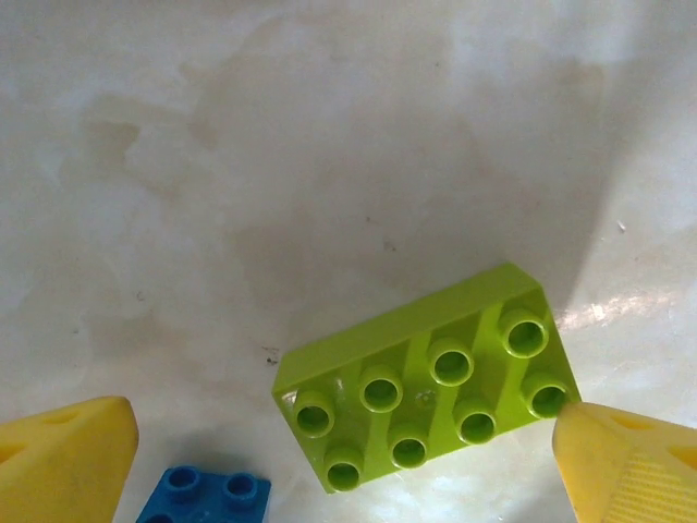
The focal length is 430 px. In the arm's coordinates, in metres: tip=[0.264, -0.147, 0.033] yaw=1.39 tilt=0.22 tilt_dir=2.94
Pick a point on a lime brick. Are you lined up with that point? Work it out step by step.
Lime brick: pixel (463, 365)
Where the gripper would land: (344, 413)
Gap right in the image ≈ 0.026 m
Gap up in the image ≈ 0.014 m
Image right, in the arm's axes = (cos(yaw), sin(yaw)) = (cos(1.39), sin(1.39)) = (0.180, 0.984)
Image up, in the arm's axes = (-sin(yaw), cos(yaw)) = (-0.984, 0.180)
Move = gap right × image right + gap up × image up = 0.026 × (0.180, 0.984) + 0.014 × (-0.984, 0.180) = (-0.009, 0.028) m
New position = tip + move = (0.264, -0.147) + (-0.009, 0.028) = (0.255, -0.119) m
Distance to move = √((-0.009)² + 0.028²) = 0.029 m
Lined up (within 0.02 m)? 0.029 ≥ 0.02, so no
